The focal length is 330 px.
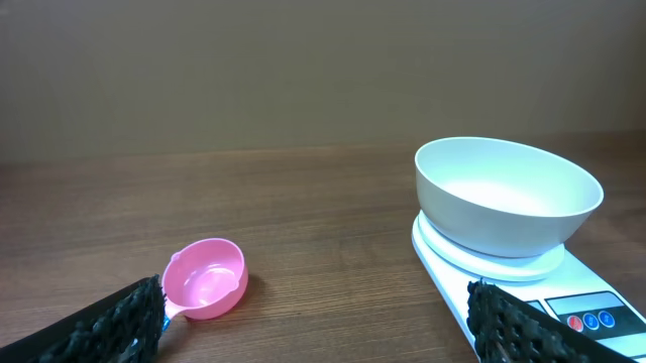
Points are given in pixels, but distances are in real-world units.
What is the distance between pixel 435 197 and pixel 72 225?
1.406ft

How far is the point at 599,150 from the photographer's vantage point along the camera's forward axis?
0.627 metres

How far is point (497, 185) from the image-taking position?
39.7 cm

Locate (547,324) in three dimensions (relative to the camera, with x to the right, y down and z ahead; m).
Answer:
(0.048, 0.030, 0.069)

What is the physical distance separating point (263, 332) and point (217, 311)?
4.3cm

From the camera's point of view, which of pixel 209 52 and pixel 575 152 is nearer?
pixel 209 52

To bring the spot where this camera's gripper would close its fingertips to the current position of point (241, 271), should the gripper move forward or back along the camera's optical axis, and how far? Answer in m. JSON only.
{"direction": "forward", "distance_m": 0.197}

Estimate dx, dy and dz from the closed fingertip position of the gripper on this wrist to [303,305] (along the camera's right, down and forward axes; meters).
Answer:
(-0.018, 0.080, 0.208)

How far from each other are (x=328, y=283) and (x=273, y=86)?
1.206 feet

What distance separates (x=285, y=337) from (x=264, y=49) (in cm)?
43.7

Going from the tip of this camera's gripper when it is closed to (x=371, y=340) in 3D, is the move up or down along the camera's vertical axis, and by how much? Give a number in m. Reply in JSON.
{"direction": "down", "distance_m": 0.099}

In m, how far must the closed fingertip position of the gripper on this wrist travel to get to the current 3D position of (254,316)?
0.223

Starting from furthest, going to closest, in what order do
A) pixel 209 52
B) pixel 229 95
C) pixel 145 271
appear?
1. pixel 229 95
2. pixel 209 52
3. pixel 145 271

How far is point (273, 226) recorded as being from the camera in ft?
1.335

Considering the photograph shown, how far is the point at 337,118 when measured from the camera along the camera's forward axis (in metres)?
0.610

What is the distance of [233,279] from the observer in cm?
31.6

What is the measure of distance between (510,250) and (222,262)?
10.46 inches

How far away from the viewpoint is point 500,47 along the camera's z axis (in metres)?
0.590

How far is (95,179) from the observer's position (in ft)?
1.653

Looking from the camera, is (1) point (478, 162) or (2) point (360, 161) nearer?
(1) point (478, 162)

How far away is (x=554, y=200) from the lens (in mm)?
347

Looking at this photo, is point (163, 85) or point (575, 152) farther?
point (575, 152)

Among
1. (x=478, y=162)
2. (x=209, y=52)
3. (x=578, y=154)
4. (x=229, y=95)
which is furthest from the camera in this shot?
(x=578, y=154)

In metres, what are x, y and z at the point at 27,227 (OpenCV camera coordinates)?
(-0.364, 0.055, 0.399)

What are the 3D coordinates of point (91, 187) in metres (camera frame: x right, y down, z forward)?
(-0.347, 0.007, 0.485)

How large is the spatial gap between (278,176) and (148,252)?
21.6 cm

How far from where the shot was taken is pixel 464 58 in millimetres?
591
